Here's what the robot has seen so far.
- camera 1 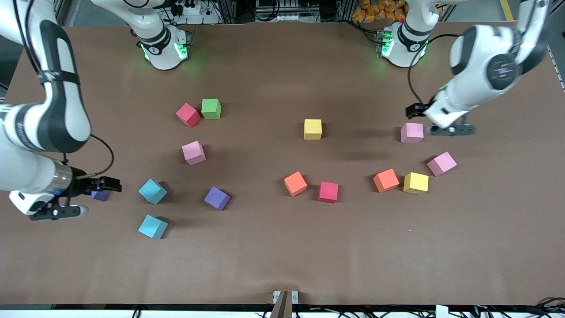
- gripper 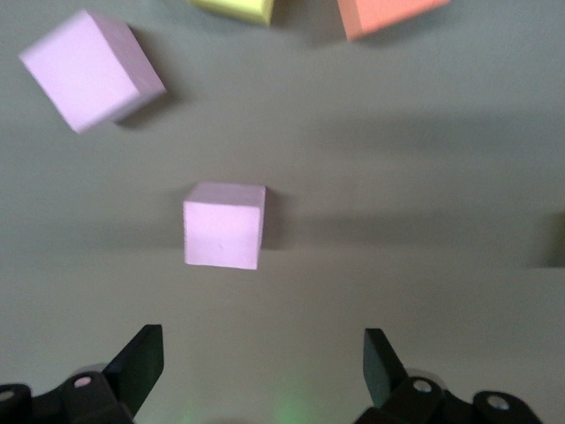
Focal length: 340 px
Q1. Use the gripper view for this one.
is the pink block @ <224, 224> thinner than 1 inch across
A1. No

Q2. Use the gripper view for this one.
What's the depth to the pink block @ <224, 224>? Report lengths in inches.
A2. About 11.2 inches

